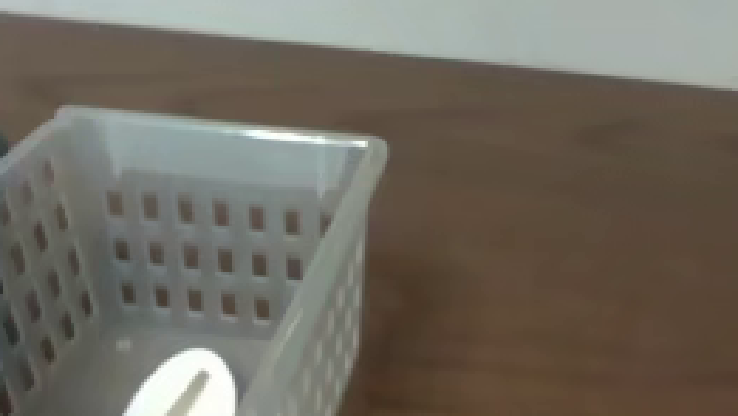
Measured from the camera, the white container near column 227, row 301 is 386 mm away.
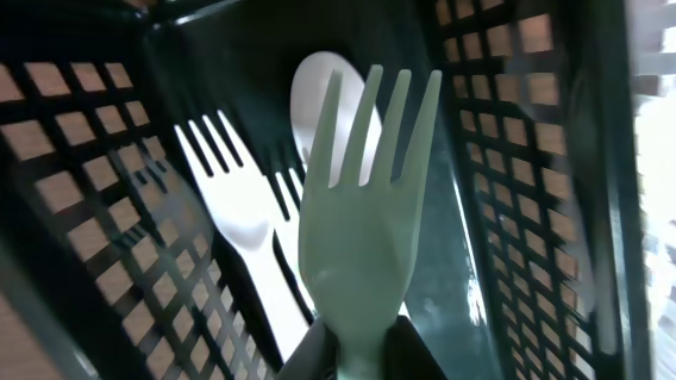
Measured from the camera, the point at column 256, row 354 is 188 mm away.
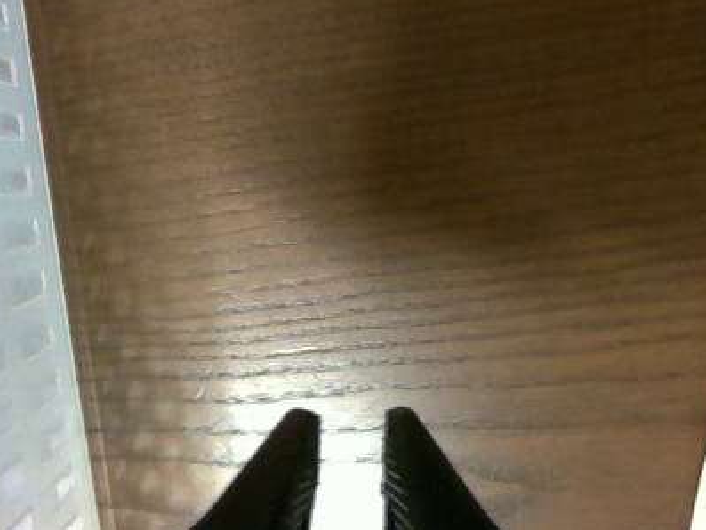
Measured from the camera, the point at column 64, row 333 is 160 mm away.
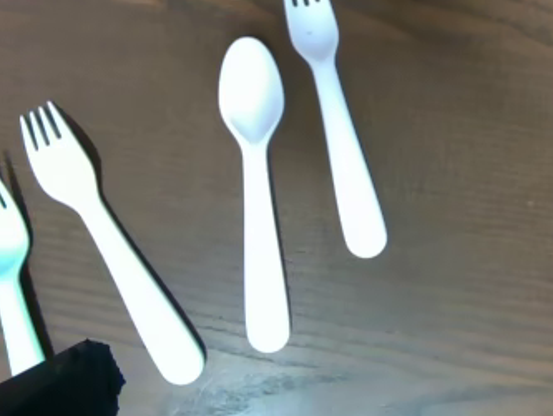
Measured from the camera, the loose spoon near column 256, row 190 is 288 mm away.
